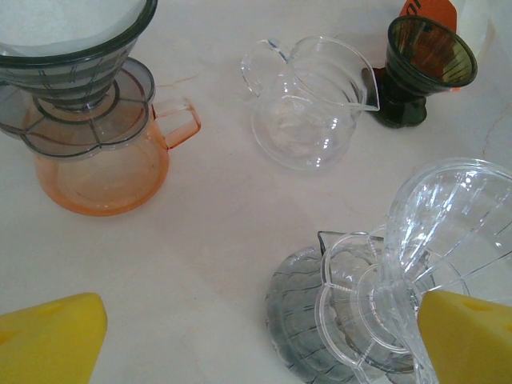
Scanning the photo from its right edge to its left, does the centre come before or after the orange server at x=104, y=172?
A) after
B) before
B) before
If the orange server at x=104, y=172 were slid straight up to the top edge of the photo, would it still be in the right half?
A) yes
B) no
B) no
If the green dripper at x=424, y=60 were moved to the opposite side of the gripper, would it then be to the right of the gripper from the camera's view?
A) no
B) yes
A) no
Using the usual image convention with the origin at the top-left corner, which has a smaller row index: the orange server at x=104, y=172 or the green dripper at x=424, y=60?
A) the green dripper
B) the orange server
A) the green dripper
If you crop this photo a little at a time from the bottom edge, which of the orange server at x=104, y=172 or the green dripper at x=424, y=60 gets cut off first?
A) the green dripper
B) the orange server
B) the orange server
